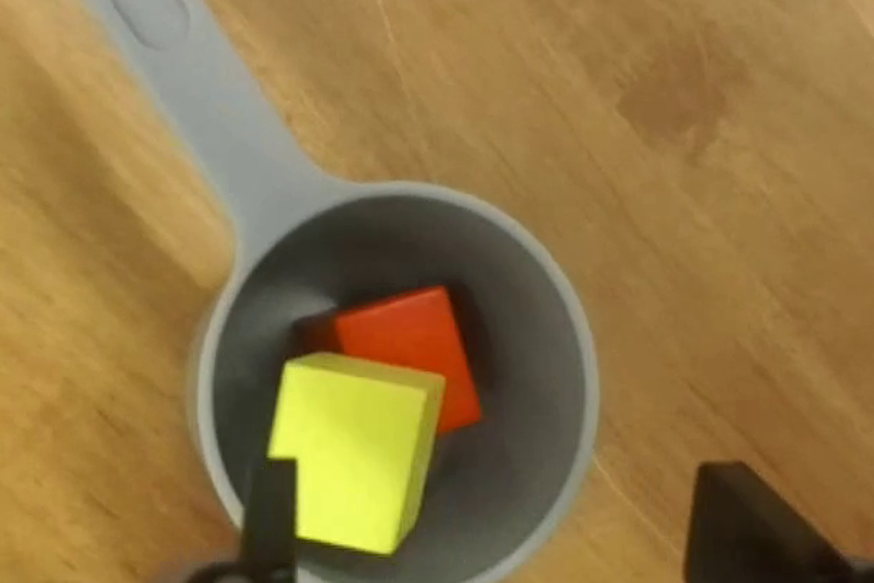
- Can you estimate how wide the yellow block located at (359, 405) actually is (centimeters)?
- About 3.3 cm
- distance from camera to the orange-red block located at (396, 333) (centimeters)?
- About 23.9 cm
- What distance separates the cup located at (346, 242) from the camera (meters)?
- About 0.239 m
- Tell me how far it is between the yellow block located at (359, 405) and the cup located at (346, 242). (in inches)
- About 1.6 in
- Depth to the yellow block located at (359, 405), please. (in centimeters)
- About 22.0 cm
